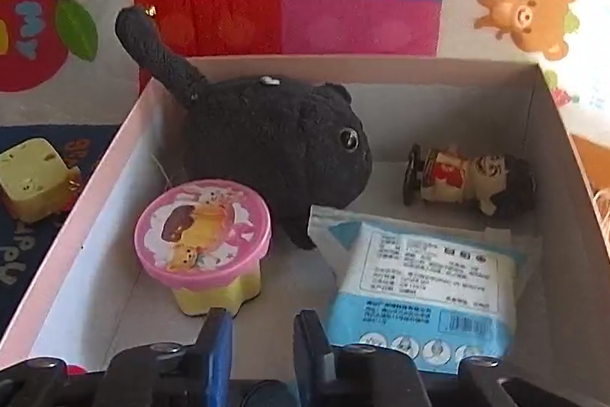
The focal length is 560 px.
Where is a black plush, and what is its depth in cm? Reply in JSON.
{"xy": [287, 139], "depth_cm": 23.4}
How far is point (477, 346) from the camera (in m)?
0.17
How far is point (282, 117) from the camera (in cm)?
23.5
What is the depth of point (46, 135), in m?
0.37
